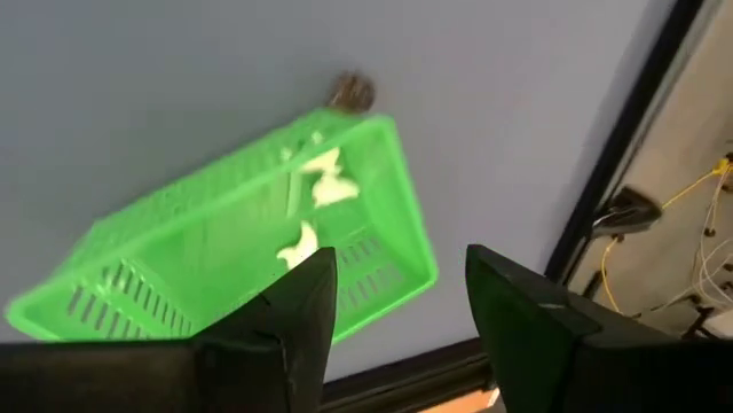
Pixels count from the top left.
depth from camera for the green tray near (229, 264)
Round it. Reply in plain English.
It's roughly 21 cm from the lens.
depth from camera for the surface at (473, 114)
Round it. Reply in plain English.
It's roughly 22 cm from the lens.
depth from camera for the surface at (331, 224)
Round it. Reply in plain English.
It's roughly 23 cm from the lens.
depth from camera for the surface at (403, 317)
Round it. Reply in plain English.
It's roughly 31 cm from the lens.
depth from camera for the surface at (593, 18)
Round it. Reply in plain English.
It's roughly 22 cm from the lens.
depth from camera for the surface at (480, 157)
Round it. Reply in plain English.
It's roughly 25 cm from the lens.
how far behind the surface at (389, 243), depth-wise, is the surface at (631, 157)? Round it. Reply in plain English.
Close to 7 cm.
